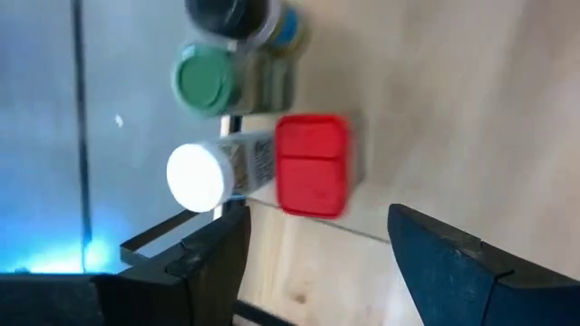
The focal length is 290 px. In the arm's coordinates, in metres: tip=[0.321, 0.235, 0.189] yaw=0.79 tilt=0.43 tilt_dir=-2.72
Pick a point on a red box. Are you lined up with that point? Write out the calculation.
Red box: at (311, 165)
Spot straight below the gripper: (378, 153)
Error right in the image: about -0.028 m
Error up in the image: about 0.006 m, ignoring height (the point only appears below the landing spot because of the viewpoint)
Image right, in the arm's axes = (cos(yaw), sin(yaw)) = (cos(0.79), sin(0.79)) = (0.704, 0.710)
Image up, in the arm's axes = (-sin(yaw), cos(yaw)) = (-0.710, 0.704)
Move = error right * image right + error up * image up = -0.028 * (0.704, 0.710) + 0.006 * (-0.710, 0.704) = (-0.024, -0.016) m
New position = tip + move = (0.321, 0.235) + (-0.024, -0.016) = (0.297, 0.219) m
Distance to move = sqrt((-0.024)^2 + (-0.016)^2) = 0.029 m
Lined up (within 0.02 m)? 0.029 >= 0.02, so no
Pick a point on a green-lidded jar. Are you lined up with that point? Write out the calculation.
Green-lidded jar: at (207, 81)
Spot straight below the gripper: (378, 153)
Error right in the image: about -0.078 m
Error up in the image: about 0.056 m
Image right, in the arm's axes = (cos(yaw), sin(yaw)) = (cos(0.79), sin(0.79)) = (0.704, 0.710)
Image up, in the arm's axes = (-sin(yaw), cos(yaw)) = (-0.710, 0.704)
Move = error right * image right + error up * image up = -0.078 * (0.704, 0.710) + 0.056 * (-0.710, 0.704) = (-0.095, -0.016) m
New position = tip + move = (0.321, 0.235) + (-0.095, -0.016) = (0.226, 0.219) m
Distance to move = sqrt((-0.095)^2 + (-0.016)^2) = 0.096 m
Lined up (within 0.02 m)? 0.096 >= 0.02, so no
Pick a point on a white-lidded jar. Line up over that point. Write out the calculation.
White-lidded jar: at (196, 177)
Spot straight below the gripper: (378, 153)
Error right in the image: about -0.091 m
Error up in the image: about 0.000 m
Image right, in the arm's axes = (cos(yaw), sin(yaw)) = (cos(0.79), sin(0.79)) = (0.704, 0.710)
Image up, in the arm's axes = (-sin(yaw), cos(yaw)) = (-0.710, 0.704)
Move = error right * image right + error up * image up = -0.091 * (0.704, 0.710) + 0.000 * (-0.710, 0.704) = (-0.064, -0.065) m
New position = tip + move = (0.321, 0.235) + (-0.064, -0.065) = (0.257, 0.170) m
Distance to move = sqrt((-0.064)^2 + (-0.065)^2) = 0.091 m
Already lined up (within 0.02 m)? 0.091 >= 0.02, so no
